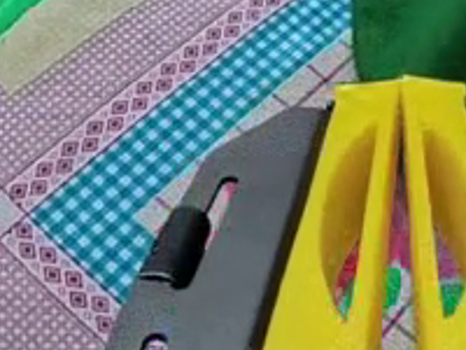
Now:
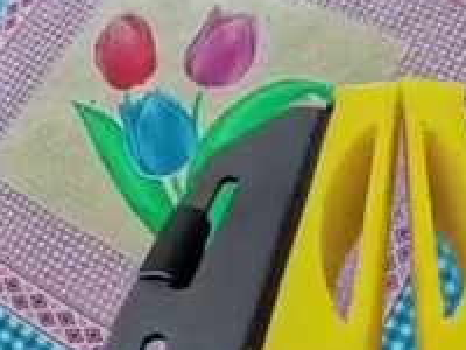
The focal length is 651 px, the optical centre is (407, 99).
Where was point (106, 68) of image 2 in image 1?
out of view
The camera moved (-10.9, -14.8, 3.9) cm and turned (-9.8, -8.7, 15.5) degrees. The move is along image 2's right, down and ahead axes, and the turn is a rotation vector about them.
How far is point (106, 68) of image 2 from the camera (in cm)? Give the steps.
In image 1: out of view, so can't triangulate
Depth by eye ≈ 44.5 cm
